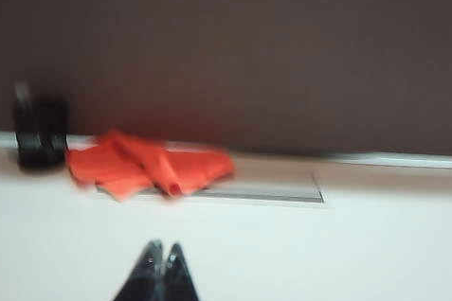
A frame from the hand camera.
I need the length of the dark cup. Report lengths in mm. Just the number. Answer: 125
Looking at this photo, what's the depth of the divider (mm)? Just the number. Answer: 752
Tell me how far it is between the orange cloth at (150,163) and the dark cup at (40,132). Report lengths in mm. Just the number. Answer: 195
